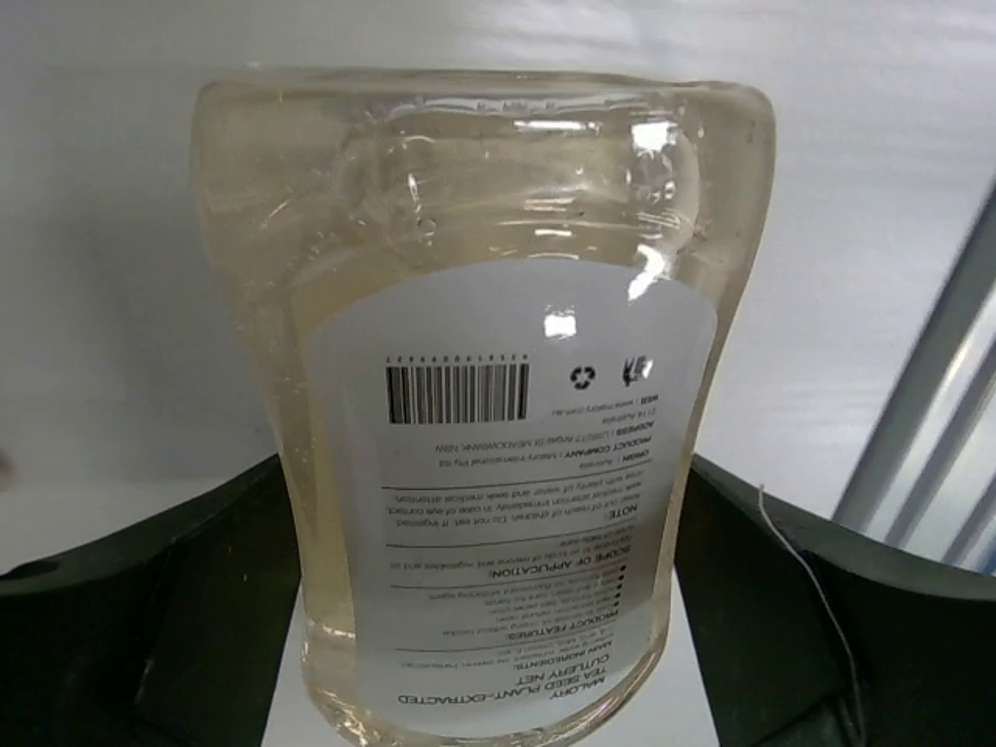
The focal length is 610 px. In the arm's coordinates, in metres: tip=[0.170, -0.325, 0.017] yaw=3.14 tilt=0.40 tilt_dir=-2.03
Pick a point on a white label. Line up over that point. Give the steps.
White label: pixel (506, 400)
Spot straight below the gripper: (492, 457)
Error right in the image ≈ -0.005 m (as if seen from straight overhead; perspective puts the point's pixel right of the landing spot)
Error up in the image ≈ 0.041 m
Image right, in the arm's axes = (cos(yaw), sin(yaw)) = (cos(3.14), sin(3.14)) = (-1.000, 0.002)
Image up, in the arm's axes = (-sin(yaw), cos(yaw)) = (-0.002, -1.000)
Move = error right × image right + error up × image up = -0.005 × (-1.000, 0.002) + 0.041 × (-0.002, -1.000) = (0.005, -0.041) m
New position = tip + move = (0.170, -0.325) + (0.005, -0.041) = (0.175, -0.366) m
Distance to move = √(0.005² + (-0.041)²) = 0.041 m
Lined up before moving (within 0.02 m)? 0.041 ≥ 0.02, so no
